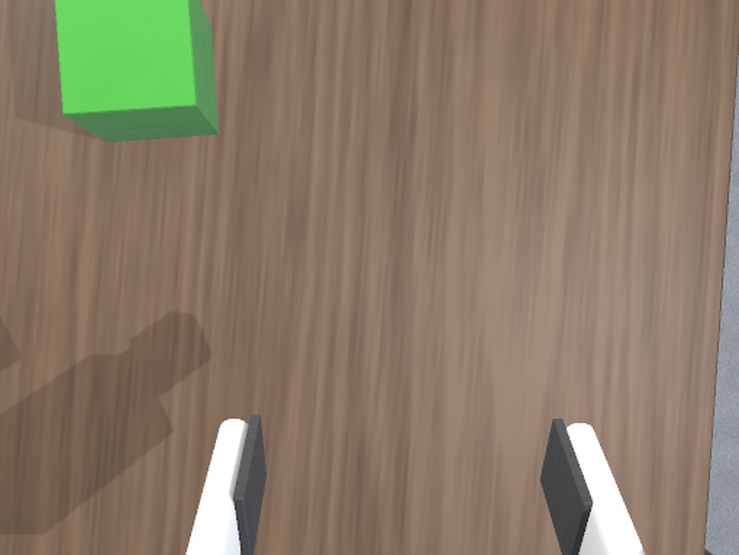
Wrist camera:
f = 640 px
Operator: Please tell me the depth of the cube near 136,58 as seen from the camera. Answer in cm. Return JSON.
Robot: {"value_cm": 26.0}
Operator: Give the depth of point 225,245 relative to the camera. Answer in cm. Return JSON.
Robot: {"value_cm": 31.6}
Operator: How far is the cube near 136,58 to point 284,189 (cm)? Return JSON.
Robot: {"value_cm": 9.1}
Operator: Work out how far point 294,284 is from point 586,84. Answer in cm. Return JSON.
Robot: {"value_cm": 17.7}
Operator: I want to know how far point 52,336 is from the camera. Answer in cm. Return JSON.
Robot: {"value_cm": 31.1}
